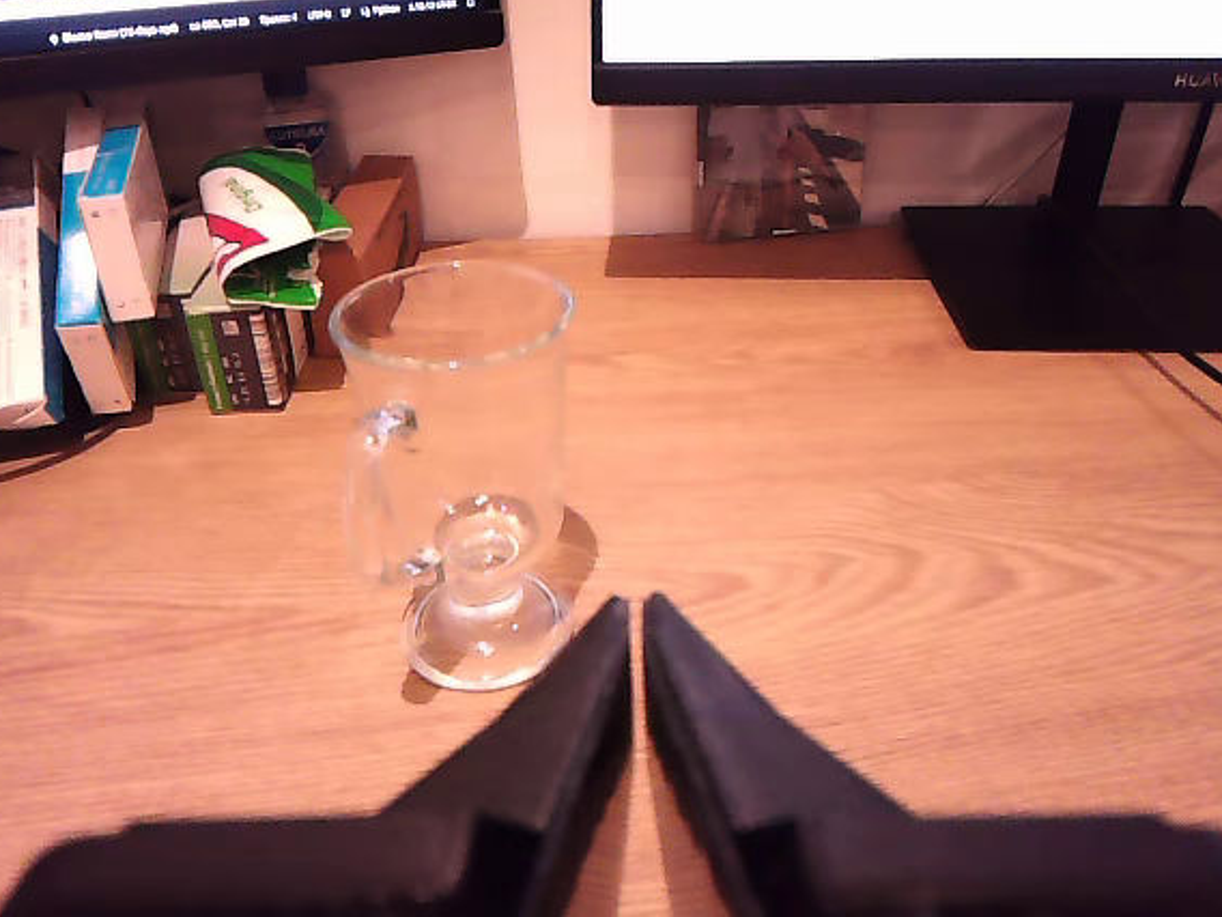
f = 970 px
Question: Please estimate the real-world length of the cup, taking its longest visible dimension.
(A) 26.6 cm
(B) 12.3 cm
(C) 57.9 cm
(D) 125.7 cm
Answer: (B)

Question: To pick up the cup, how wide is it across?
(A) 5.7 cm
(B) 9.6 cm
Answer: (A)

